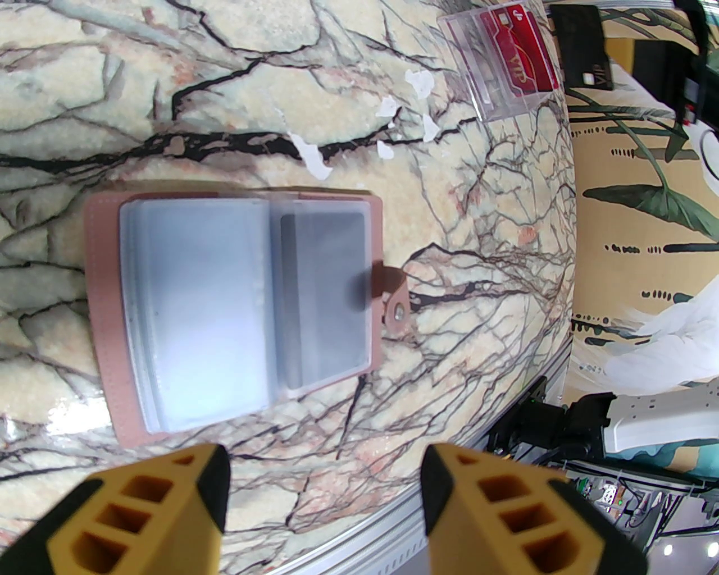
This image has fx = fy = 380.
In this picture, how far from the camera is the black card located at (x=585, y=48) in centimeters? Return JSON. Answer: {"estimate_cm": 50.8}
Is it more than 10 centimetres from the camera to the dark card located at (x=328, y=292)? Return JSON. Answer: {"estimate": true}
Now determine: the surface at (x=204, y=373) or the card holder located at (x=107, y=314), which is farther from the camera? Return JSON. Answer: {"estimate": "surface at (x=204, y=373)"}
Can you tell me whether the surface at (x=478, y=126) or the surface at (x=217, y=544) is closer to the camera? Return JSON. Answer: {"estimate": "surface at (x=217, y=544)"}
Taking the surface at (x=243, y=548) as the reference, how far behind it is the surface at (x=567, y=97) in depth in centimeters? Return JSON. Answer: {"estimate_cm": 39.7}
Let me know the depth of the surface at (x=552, y=14). (Unit: centimeters) Return JSON. Answer: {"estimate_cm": 53.6}
the depth at the surface at (x=454, y=68) in centimeters? Return JSON. Answer: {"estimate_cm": 26.8}
Please estimate how far the dark card located at (x=328, y=292) lies from the black card located at (x=585, y=48). (Unit: centimeters) Return JSON. Answer: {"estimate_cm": 79.1}
